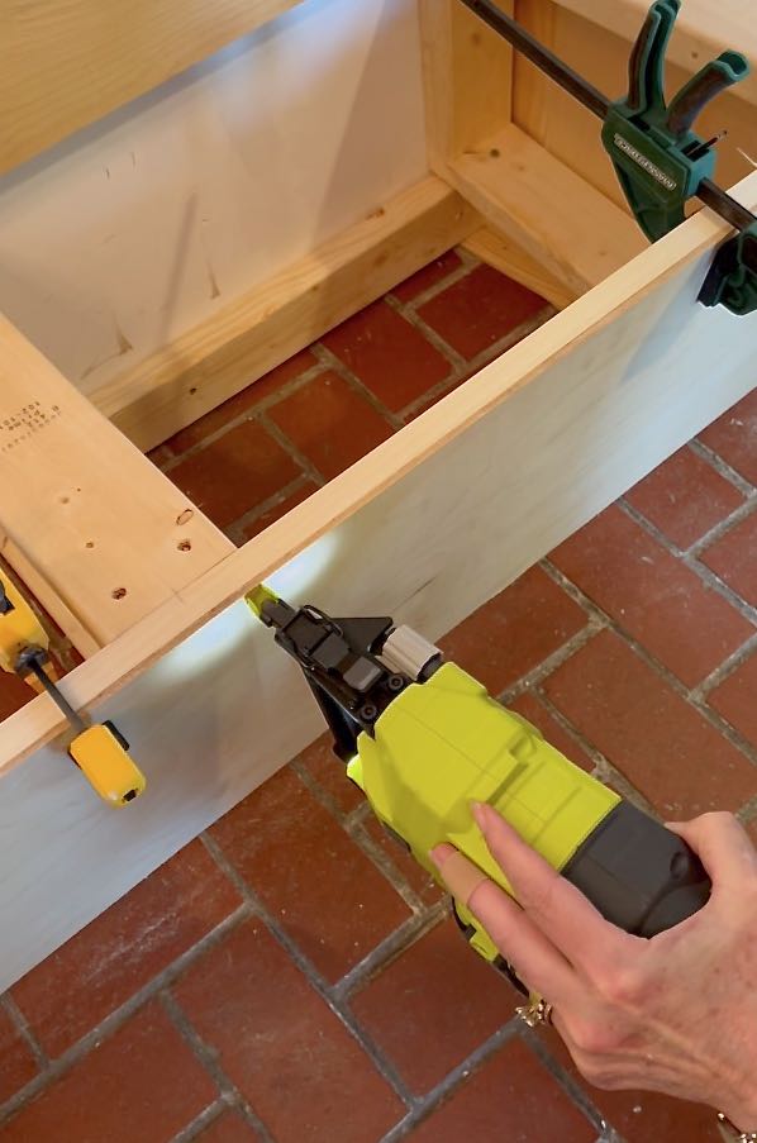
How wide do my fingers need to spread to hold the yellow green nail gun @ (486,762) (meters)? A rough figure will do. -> 0.09 meters
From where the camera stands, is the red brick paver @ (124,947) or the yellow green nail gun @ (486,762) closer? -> the yellow green nail gun
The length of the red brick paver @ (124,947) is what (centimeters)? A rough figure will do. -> 16 centimeters
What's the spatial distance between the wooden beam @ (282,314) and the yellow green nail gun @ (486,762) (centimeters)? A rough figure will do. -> 56 centimeters
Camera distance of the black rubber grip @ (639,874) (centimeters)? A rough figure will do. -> 80 centimeters
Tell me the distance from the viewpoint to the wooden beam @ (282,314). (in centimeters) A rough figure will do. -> 127 centimeters
